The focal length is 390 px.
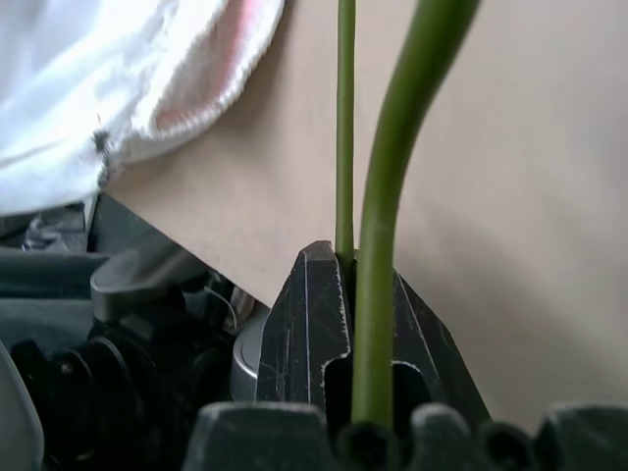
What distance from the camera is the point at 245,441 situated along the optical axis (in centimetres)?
4.4

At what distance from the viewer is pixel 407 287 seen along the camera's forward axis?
7.2 centimetres

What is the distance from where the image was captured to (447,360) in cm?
6.1

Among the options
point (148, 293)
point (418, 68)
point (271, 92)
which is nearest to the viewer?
point (418, 68)

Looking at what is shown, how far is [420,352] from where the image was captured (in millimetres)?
62

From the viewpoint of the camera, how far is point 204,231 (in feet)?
0.549

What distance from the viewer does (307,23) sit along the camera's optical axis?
0.444 feet

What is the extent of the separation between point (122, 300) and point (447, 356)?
383 millimetres

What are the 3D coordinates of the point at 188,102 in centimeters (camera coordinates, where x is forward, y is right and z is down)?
(15.1, -4.8, -5.2)

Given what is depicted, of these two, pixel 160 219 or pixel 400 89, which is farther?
pixel 160 219

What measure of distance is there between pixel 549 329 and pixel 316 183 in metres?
0.080

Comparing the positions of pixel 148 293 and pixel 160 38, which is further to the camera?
pixel 148 293

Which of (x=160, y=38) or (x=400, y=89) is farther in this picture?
(x=160, y=38)

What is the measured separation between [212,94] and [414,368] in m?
0.134

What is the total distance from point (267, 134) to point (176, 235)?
0.222ft

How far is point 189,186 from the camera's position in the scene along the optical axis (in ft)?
0.564

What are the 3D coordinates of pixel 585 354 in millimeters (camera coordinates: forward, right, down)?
(94, 67, 29)

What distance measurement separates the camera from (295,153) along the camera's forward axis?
0.139 m

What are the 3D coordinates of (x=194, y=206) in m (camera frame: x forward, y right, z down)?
(0.171, -0.051, -0.013)

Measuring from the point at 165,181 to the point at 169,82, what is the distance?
0.052 m

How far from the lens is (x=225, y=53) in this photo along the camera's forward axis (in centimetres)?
15.3

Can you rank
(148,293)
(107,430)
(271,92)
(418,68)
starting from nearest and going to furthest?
(418,68)
(271,92)
(107,430)
(148,293)
